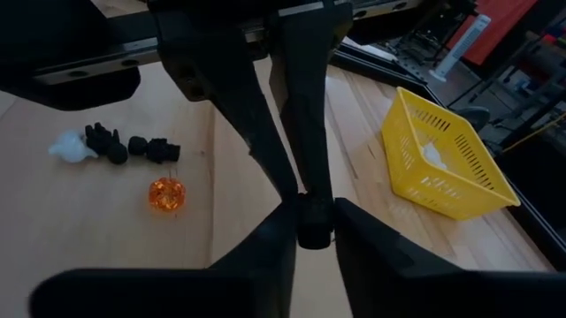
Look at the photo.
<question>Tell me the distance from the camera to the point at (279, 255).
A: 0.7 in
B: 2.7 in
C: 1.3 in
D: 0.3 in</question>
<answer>B</answer>
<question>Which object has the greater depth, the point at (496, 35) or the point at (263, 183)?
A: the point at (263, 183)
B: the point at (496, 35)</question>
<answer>B</answer>
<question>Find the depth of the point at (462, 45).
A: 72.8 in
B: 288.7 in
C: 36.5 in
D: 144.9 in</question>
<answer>D</answer>
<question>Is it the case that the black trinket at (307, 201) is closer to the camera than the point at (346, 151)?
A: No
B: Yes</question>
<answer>B</answer>
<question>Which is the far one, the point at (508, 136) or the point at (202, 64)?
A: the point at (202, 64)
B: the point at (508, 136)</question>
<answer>B</answer>
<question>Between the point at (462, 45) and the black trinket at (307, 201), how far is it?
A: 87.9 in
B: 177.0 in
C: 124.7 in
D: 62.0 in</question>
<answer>B</answer>
